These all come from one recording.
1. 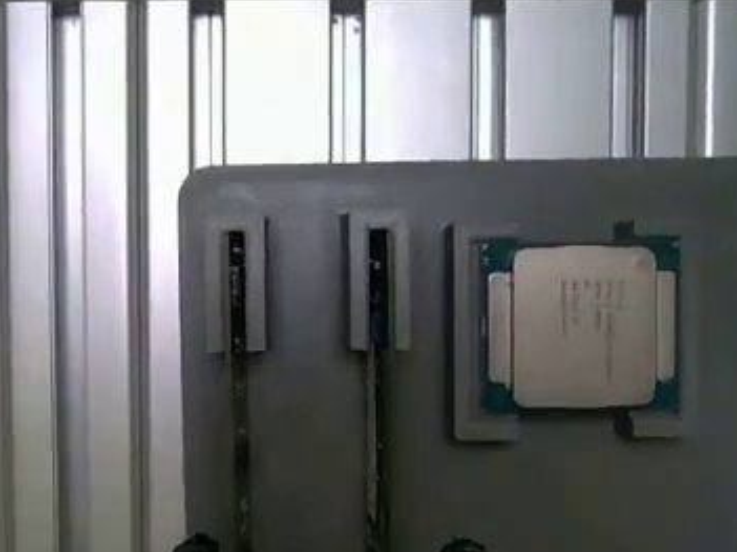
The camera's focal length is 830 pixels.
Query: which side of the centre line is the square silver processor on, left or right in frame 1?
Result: right
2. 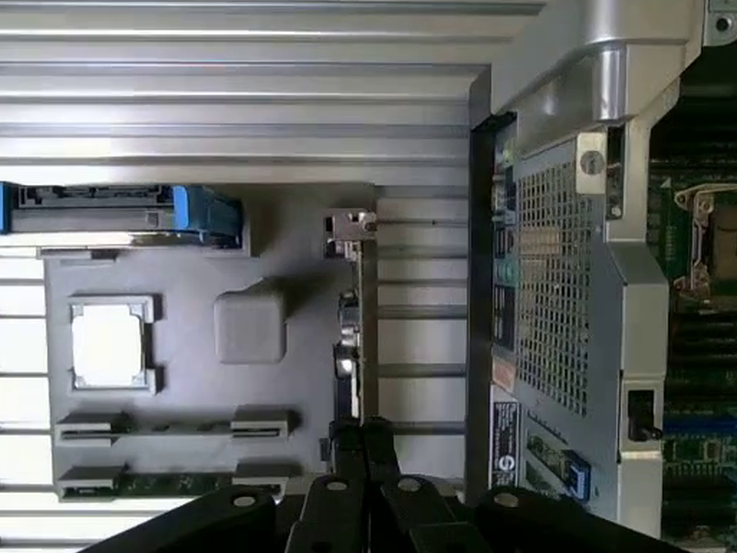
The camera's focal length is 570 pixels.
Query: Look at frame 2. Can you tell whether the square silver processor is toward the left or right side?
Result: left
